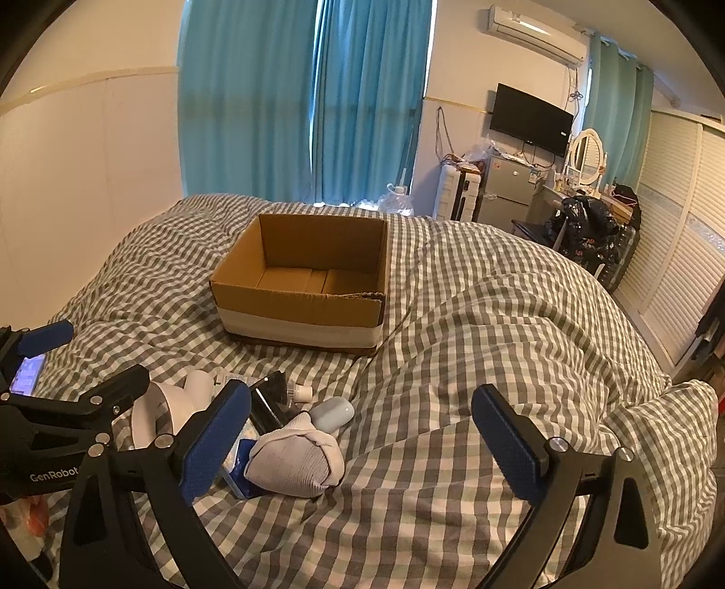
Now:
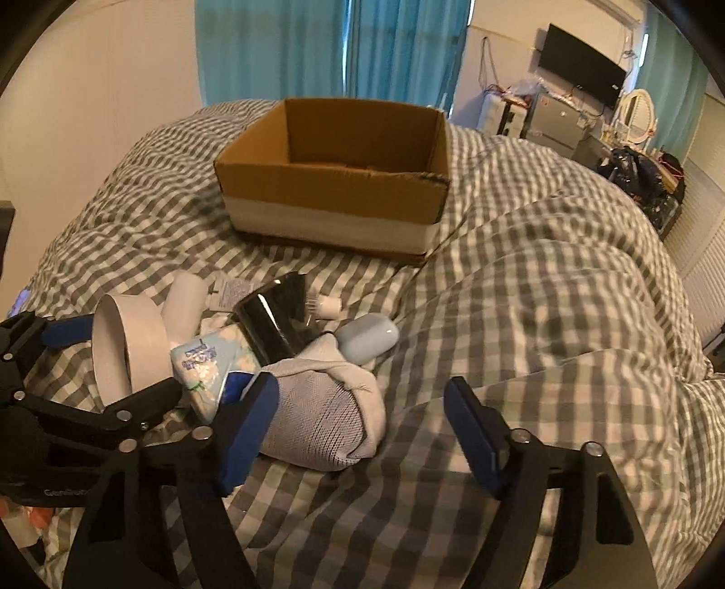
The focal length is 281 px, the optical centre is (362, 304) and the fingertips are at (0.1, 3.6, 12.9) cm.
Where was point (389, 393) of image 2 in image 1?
[348, 451]
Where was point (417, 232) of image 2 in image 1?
[366, 333]
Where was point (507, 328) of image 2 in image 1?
[425, 401]
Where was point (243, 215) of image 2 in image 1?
[232, 322]
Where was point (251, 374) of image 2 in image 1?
[254, 440]
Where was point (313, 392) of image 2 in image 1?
[297, 448]
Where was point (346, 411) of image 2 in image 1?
[317, 458]
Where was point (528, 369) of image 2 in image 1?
[439, 427]
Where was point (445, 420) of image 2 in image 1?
[380, 461]
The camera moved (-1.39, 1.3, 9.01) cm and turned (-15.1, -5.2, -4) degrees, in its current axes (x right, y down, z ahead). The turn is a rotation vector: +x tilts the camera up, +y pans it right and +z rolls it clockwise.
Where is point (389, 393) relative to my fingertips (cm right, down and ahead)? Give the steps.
In image 1: (348, 451)
Lens distortion: too large to triangulate
Depth ≈ 16.8 cm
Right of the camera ≈ 1.7 cm
Down from the camera ≈ 5.6 cm
From the fingertips = (right, down, depth) − fingertips = (1.7, 5.6, 16.8) − (0.1, 3.6, 12.9) = (1.6, 2.0, 3.9) cm
Between the fingers? no
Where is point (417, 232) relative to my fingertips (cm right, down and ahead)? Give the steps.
In image 1: (366, 333)
Lens distortion: too large to triangulate
Depth ≈ 25.1 cm
Right of the camera ≈ 5.1 cm
Down from the camera ≈ -6.7 cm
From the fingertips = (right, down, depth) − fingertips = (5.1, -6.7, 25.1) − (0.1, 3.6, 12.9) = (5.0, -10.3, 12.2) cm
Between the fingers? no
